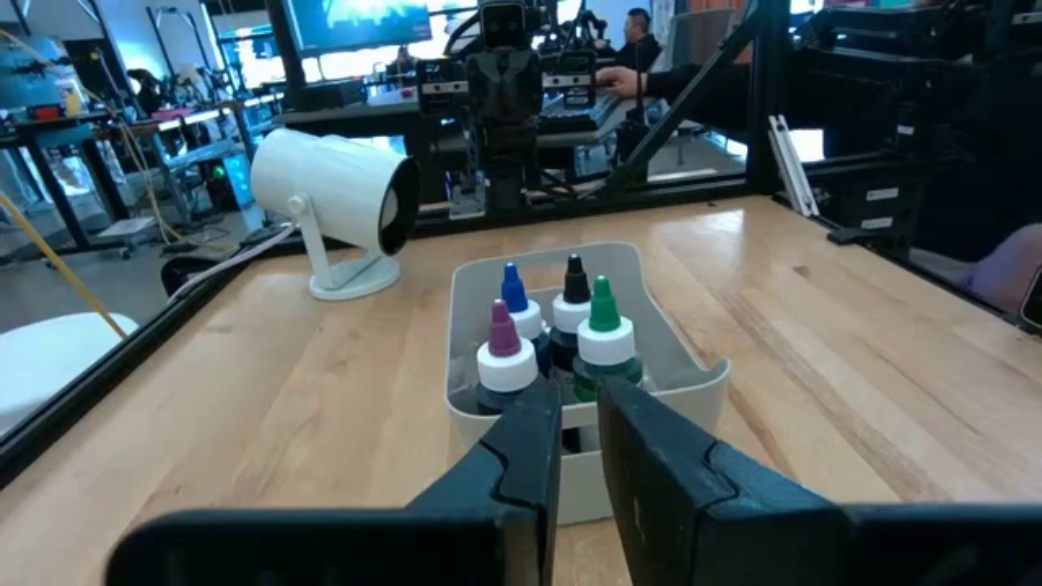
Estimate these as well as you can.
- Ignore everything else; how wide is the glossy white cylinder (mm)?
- Roughly 157 mm
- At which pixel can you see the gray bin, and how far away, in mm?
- (x=692, y=391), 249 mm
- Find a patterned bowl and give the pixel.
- Patterned bowl not visible
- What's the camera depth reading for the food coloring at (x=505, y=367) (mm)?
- Roughly 244 mm
